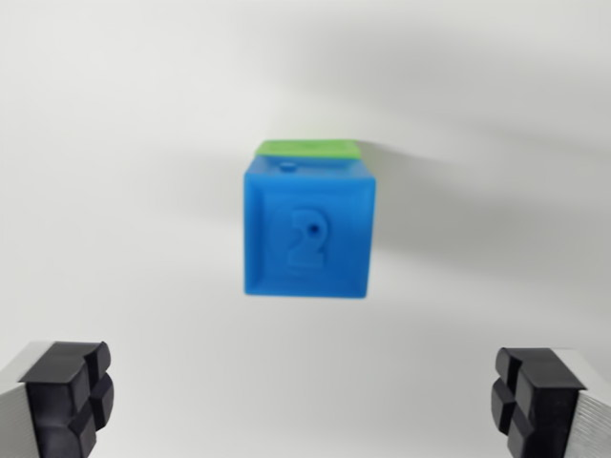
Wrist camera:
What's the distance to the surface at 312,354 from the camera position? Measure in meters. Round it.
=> Somewhere near 0.33 meters.
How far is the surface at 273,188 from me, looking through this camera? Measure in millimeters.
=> Estimated at 194 millimeters.
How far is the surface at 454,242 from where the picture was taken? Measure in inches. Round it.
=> The depth is 12 inches.
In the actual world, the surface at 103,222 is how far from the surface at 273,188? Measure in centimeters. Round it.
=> 16 centimeters or so.
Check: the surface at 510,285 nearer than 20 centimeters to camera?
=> no
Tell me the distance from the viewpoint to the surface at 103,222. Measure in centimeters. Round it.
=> Looks like 31 centimeters.
